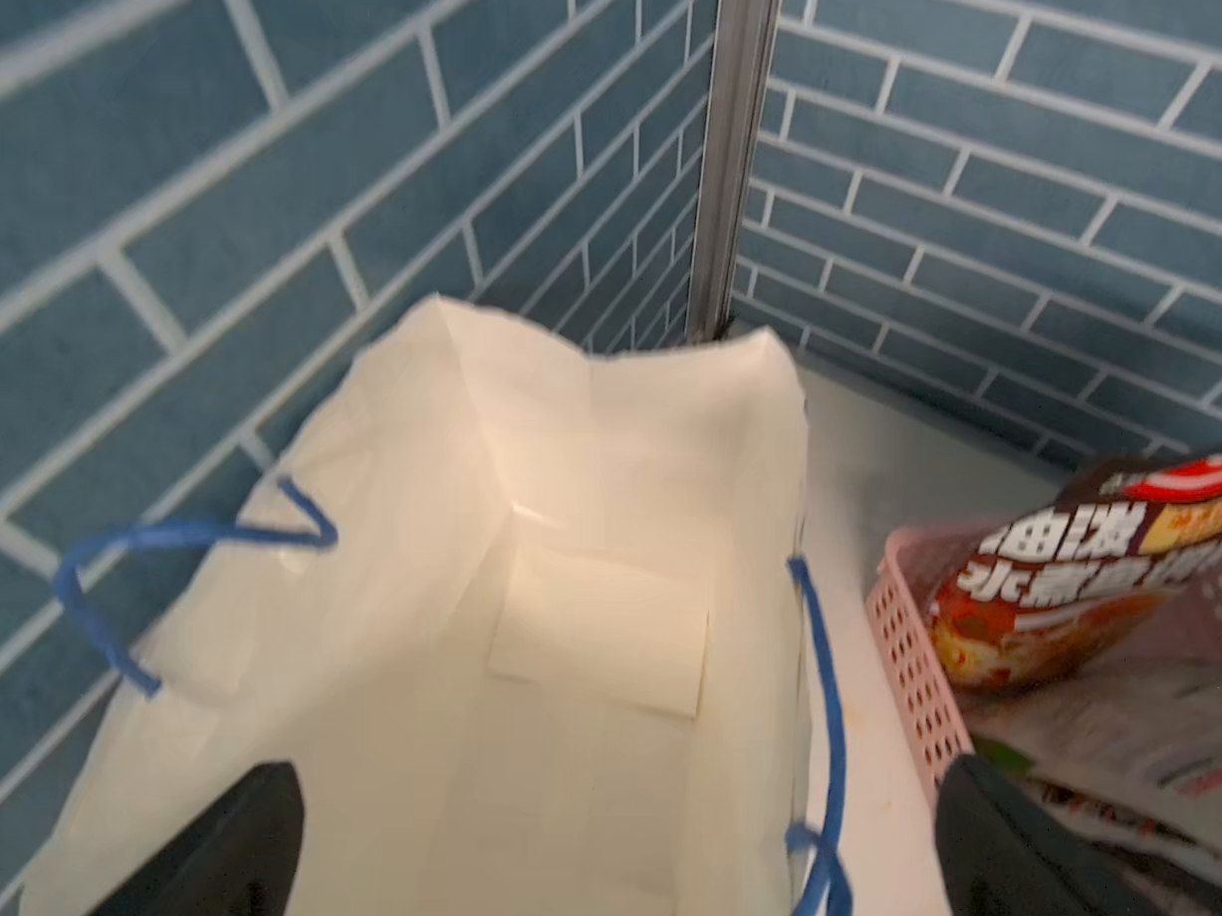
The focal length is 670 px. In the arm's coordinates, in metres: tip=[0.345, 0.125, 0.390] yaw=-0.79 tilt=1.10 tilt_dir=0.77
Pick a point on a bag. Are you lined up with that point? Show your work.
Bag: pixel (521, 677)
Going straight down, the gripper lands at: (607, 883)
Offset right in the image ≈ -0.061 m
Offset up in the image ≈ 0.111 m
Image right, in the arm's axes = (cos(yaw), sin(yaw)) = (cos(-0.79), sin(-0.79)) = (0.704, -0.710)
Image up, in the arm's axes = (-sin(yaw), cos(yaw)) = (0.710, 0.704)
Move = offset right × image right + offset up × image up = -0.061 × (0.704, -0.710) + 0.111 × (0.710, 0.704) = (0.036, 0.121) m
New position = tip + move = (0.345, 0.125) + (0.036, 0.121) = (0.381, 0.246) m
Length of the move = √(0.036² + 0.121²) = 0.126 m
Lined up (within 0.02 m)? 0.126 ≥ 0.02, so no
